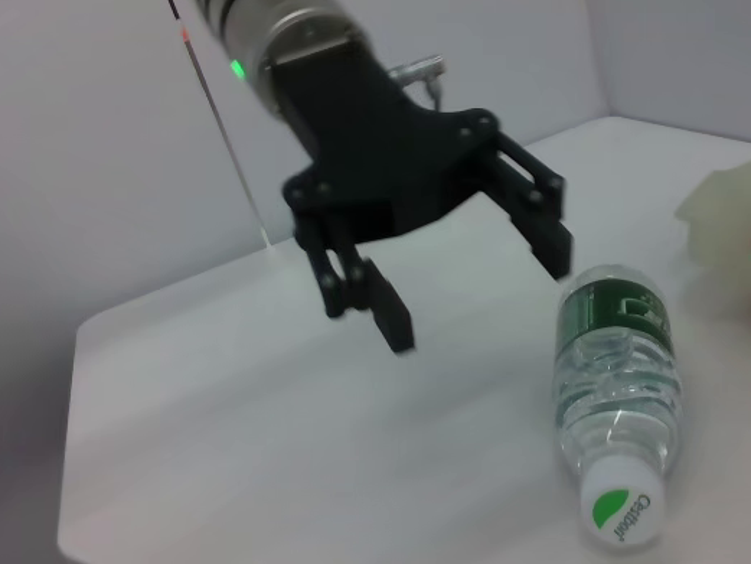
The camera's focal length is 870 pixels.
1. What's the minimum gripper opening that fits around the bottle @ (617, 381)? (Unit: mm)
Looks like 56 millimeters.
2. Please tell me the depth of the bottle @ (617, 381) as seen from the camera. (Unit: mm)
Depth: 391 millimeters.
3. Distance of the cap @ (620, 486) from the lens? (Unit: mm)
Maybe 338 millimeters.
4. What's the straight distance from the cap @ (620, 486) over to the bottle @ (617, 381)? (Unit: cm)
About 6.4 centimeters.
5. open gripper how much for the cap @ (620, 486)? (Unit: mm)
About 31 millimeters, judging by the image.
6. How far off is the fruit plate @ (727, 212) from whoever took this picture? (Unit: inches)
About 21.7 inches.
